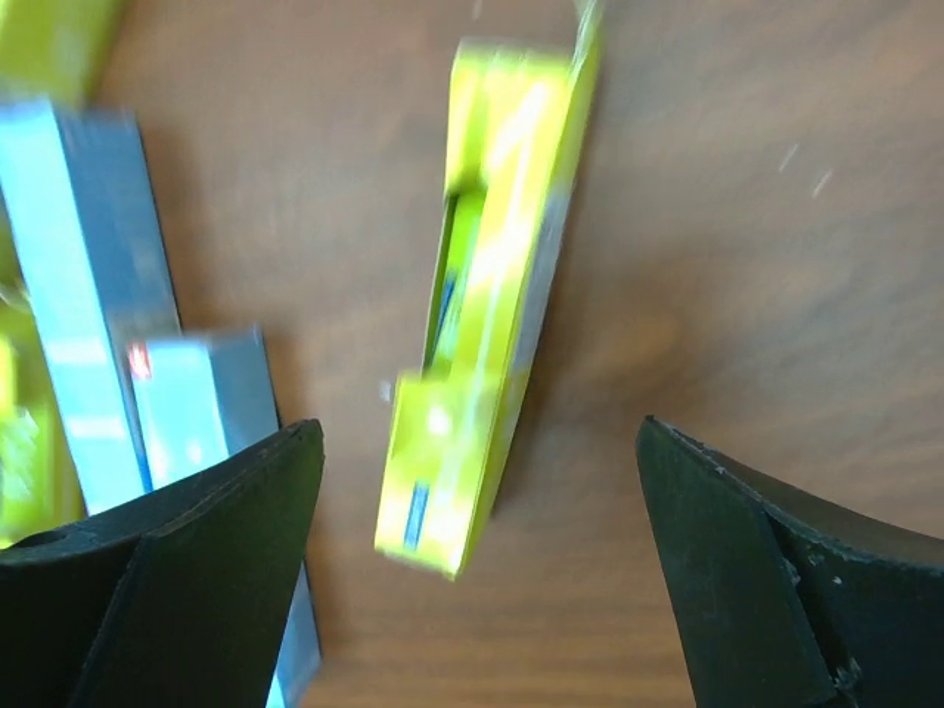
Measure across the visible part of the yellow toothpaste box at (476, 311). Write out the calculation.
Physical size ≈ 17.3 cm
Endpoints: (426, 566), (529, 48)
Size in the image = √((529 - 426)² + (566 - 48)²) = 528 px
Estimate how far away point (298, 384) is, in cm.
23.9
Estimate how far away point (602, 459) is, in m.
0.211
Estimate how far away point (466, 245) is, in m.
0.185
